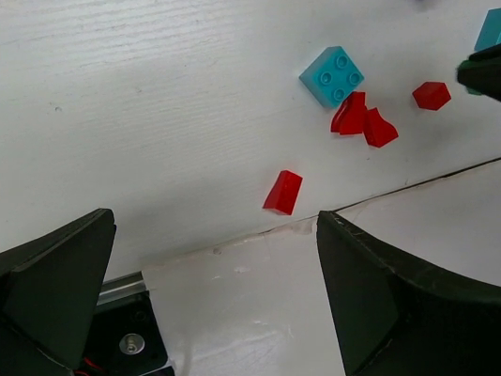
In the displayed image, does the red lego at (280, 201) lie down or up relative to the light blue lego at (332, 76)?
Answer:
down
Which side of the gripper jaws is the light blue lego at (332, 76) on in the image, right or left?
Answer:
right
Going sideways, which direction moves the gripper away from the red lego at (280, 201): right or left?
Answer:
left
